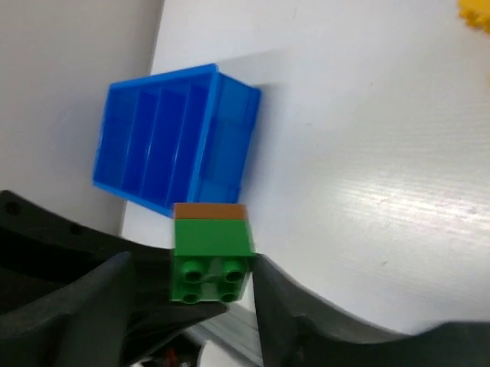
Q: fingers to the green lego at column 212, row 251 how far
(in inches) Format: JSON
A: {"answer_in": 0.5}
